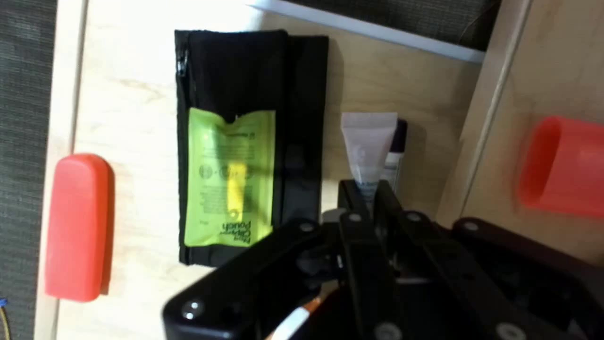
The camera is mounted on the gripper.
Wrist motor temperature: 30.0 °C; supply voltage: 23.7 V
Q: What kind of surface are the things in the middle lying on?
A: They are lying on a pale, wood-like surface with raised edges.
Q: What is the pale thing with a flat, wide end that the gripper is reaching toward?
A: A small squeeze tube
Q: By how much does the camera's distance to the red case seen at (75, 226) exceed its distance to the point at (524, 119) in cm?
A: 9.4 cm
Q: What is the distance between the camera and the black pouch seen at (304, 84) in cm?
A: 23.5 cm
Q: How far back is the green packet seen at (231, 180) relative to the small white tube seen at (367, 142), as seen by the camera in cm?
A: 7.3 cm
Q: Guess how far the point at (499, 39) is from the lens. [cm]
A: 17.2 cm
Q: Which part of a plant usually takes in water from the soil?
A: The roots
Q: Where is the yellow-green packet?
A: It is on top of the black pouch.
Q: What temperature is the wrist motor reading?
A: 30.0 °C
